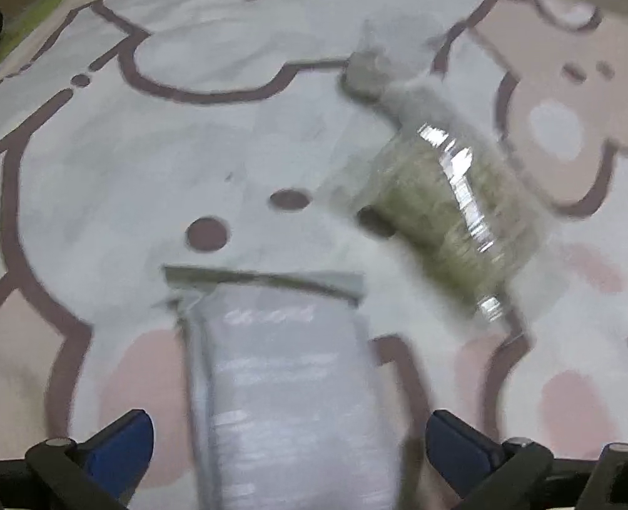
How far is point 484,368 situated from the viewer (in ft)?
0.611

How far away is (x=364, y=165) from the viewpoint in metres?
0.249

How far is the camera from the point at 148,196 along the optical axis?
22.4cm

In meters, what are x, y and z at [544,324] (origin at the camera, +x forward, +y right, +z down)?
(0.203, 0.110, 0.030)

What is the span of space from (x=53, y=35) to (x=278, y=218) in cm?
27.3

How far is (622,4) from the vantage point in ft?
1.748

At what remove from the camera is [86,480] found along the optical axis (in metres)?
0.074

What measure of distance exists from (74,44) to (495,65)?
0.319m

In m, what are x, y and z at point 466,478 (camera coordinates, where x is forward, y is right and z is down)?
(0.110, 0.041, 0.058)

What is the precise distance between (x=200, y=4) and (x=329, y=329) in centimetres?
30.4

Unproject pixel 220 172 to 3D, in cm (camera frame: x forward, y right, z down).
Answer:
(23.8, -4.8, -4.4)

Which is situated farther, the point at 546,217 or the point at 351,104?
the point at 351,104

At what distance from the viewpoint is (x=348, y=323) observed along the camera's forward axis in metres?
0.179

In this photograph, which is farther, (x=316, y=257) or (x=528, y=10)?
(x=528, y=10)

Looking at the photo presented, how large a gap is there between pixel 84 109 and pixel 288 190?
0.461 feet

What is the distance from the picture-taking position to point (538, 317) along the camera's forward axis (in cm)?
20.5

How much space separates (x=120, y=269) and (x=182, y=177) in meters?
0.061

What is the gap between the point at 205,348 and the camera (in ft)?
0.527

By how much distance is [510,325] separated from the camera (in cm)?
20.0

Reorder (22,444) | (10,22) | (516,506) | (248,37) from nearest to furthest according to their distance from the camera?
(516,506)
(22,444)
(248,37)
(10,22)

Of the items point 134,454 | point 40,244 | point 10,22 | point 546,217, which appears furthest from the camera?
point 10,22

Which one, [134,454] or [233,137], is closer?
[134,454]
